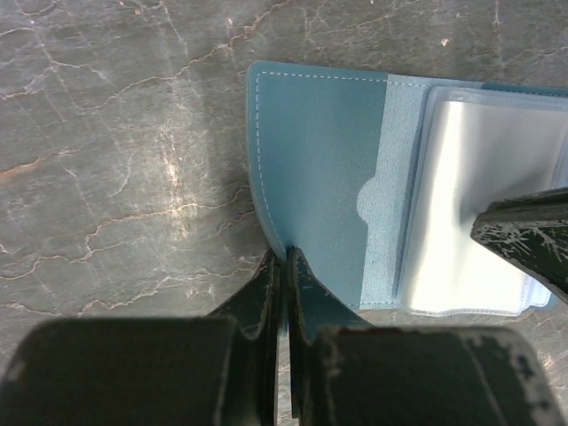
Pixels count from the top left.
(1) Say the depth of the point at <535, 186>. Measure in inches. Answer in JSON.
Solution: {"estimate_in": 5.9}
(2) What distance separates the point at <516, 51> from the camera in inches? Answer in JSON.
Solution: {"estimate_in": 5.7}
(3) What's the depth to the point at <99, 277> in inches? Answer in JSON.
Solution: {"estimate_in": 5.9}
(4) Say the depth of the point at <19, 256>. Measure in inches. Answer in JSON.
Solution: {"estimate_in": 5.6}
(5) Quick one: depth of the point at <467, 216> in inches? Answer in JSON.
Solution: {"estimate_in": 5.9}
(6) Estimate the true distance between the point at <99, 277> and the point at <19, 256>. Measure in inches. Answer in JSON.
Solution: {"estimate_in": 1.3}
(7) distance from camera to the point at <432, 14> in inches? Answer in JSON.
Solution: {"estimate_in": 5.4}
